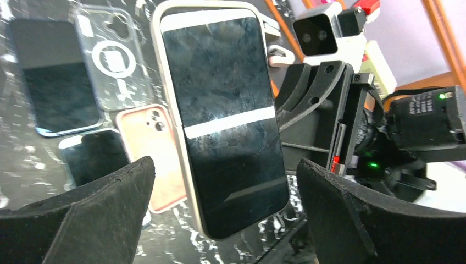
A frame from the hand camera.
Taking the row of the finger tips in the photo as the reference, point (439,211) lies below it.
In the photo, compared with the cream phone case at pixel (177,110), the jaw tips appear lower.
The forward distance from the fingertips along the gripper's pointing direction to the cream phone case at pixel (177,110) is 0.5in.
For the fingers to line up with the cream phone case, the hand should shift 1.0in to the left.
